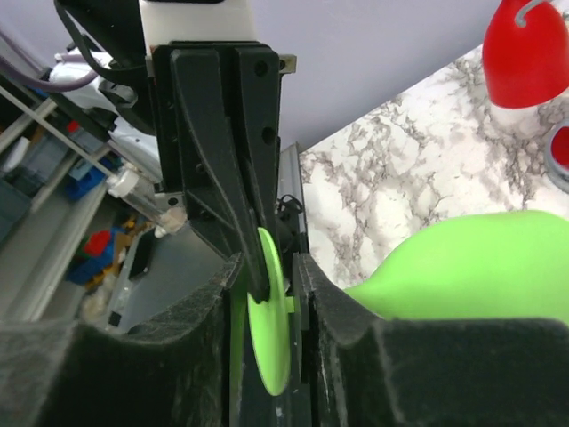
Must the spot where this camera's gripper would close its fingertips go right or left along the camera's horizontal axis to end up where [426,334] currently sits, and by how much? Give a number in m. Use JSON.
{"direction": "right", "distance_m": 0.020}

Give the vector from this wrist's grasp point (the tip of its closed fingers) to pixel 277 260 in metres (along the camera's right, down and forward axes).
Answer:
(0.003, 0.003, 0.014)

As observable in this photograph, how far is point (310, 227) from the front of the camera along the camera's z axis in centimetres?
59.8

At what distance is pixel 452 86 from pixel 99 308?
232.8 cm

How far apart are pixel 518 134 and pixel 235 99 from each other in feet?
1.445

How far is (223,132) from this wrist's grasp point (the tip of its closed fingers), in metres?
0.066

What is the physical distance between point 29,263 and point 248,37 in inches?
93.89

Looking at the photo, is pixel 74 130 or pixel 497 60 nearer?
pixel 497 60

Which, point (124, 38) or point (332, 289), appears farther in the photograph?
point (124, 38)

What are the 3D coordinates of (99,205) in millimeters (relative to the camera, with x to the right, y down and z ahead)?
(-1431, -78, 2660)

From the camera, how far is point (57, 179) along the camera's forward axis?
218.7 centimetres

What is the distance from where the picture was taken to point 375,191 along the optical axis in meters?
0.555

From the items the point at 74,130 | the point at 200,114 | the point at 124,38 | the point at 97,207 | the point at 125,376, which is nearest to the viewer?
the point at 125,376

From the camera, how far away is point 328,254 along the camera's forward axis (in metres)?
0.535

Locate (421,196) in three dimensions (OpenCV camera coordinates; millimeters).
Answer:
(192, -27, 494)

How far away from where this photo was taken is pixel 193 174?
193mm

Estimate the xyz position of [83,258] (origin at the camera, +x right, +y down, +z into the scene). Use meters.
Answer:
(-1.372, 0.292, 2.346)

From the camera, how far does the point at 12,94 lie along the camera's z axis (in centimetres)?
202.9

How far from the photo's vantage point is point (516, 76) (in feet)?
1.186

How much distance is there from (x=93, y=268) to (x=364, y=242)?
2.361 m

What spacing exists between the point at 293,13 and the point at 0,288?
6.796 ft

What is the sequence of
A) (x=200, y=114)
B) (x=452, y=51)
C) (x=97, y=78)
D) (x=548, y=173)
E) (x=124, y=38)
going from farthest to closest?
1. (x=452, y=51)
2. (x=548, y=173)
3. (x=97, y=78)
4. (x=124, y=38)
5. (x=200, y=114)

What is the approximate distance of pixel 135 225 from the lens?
2.717 m

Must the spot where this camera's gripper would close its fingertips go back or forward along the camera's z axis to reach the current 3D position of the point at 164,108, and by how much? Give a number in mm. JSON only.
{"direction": "forward", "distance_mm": 27}

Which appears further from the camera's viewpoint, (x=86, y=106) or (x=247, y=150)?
(x=86, y=106)

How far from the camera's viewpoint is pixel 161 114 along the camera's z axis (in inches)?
6.98

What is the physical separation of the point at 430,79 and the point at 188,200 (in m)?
0.602
